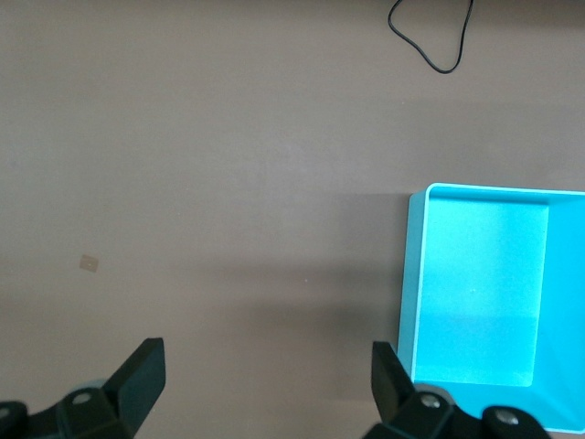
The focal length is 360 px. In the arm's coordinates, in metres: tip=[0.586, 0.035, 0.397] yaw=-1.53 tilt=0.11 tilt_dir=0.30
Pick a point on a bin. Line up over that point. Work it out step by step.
Bin: pixel (416, 274)
Going straight down, the gripper lands at: (293, 256)
Offset right in the picture ≈ 0.168 m
Offset up in the picture ≈ -0.019 m
Picture right, in the arm's axes = (cos(yaw), sin(yaw)) = (cos(-1.53), sin(-1.53)) = (0.041, -0.999)
Picture up, in the arm's axes = (-sin(yaw), cos(yaw)) = (0.999, 0.041)
Move = offset right * picture right + offset up * picture up = 0.168 * (0.041, -0.999) + (-0.019) * (0.999, 0.041) = (-0.012, -0.169) m
Goal = tip + move = (0.586, 0.035) + (-0.012, -0.169) = (0.574, -0.134) m
Distance to move = sqrt((-0.012)^2 + (-0.169)^2) = 0.169 m
Lined up before the move (within 0.02 m)? 0.169 >= 0.02, so no
